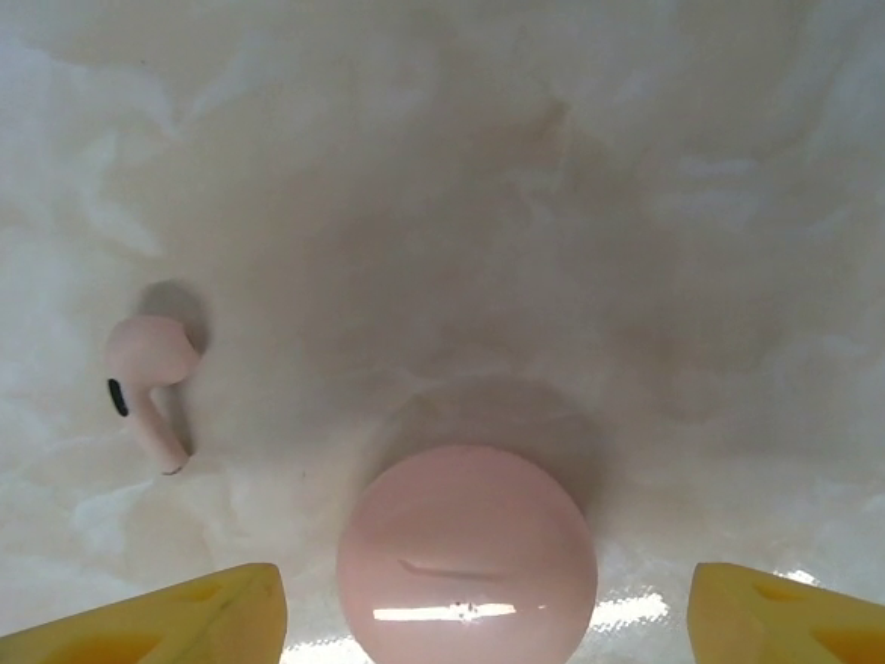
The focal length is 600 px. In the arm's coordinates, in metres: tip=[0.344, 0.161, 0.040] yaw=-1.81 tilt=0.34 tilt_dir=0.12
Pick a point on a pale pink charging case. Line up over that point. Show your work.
Pale pink charging case: at (468, 566)
Spot straight below the gripper: (494, 562)
Error right in the picture ≈ -0.005 m
Error up in the picture ≈ -0.001 m
Picture right, in the arm's axes = (cos(yaw), sin(yaw)) = (cos(-1.81), sin(-1.81)) = (-0.237, -0.972)
Picture up, in the arm's axes = (-sin(yaw), cos(yaw)) = (0.972, -0.237)
Move = error right × picture right + error up × picture up = -0.005 × (-0.237, -0.972) + (-0.001) × (0.972, -0.237) = (0.000, 0.005) m
Target = tip + move = (0.344, 0.161) + (0.000, 0.005) = (0.344, 0.166) m
Length of the move = √(0.000² + 0.005²) = 0.005 m
Lined up to begin with (within 0.02 m)? 0.005 < 0.02, so yes
